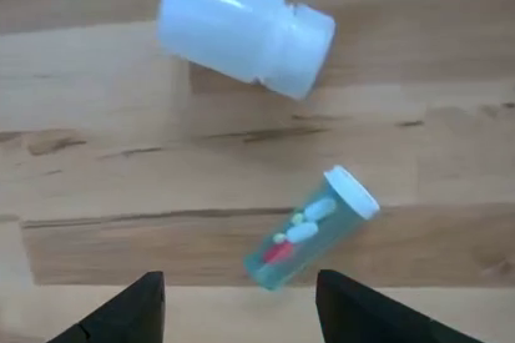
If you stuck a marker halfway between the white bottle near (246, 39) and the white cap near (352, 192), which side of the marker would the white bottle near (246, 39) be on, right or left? left
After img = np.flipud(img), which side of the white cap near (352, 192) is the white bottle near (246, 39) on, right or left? left
